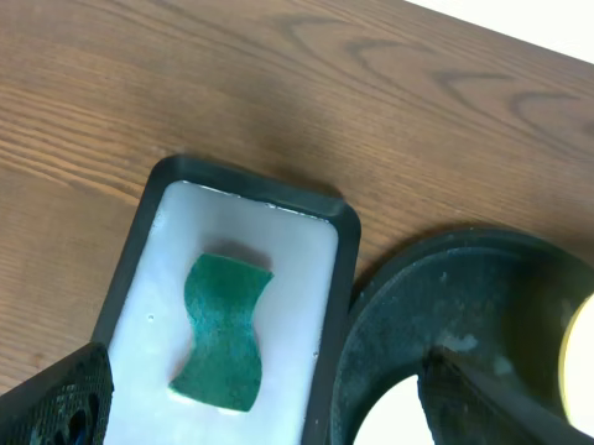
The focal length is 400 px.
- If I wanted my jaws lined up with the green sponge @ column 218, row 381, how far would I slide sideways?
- 3.6cm left.
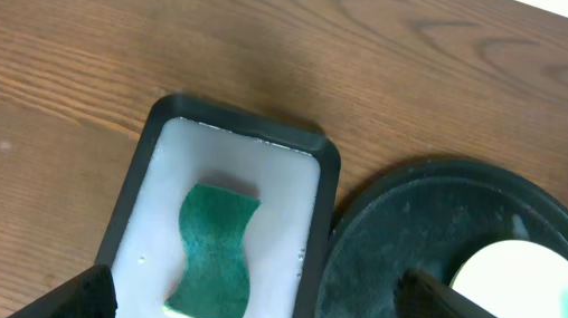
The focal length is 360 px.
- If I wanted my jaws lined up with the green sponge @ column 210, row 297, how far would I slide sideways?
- 3.8cm left.
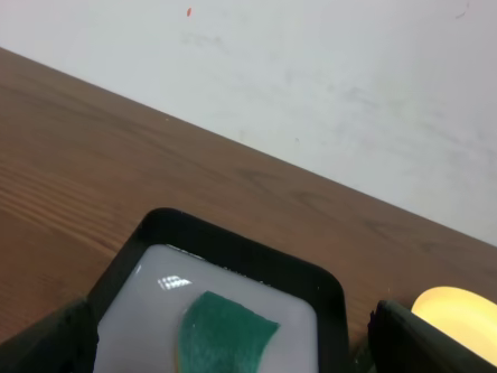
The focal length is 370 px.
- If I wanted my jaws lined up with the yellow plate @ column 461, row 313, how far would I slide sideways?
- 23.1cm right.
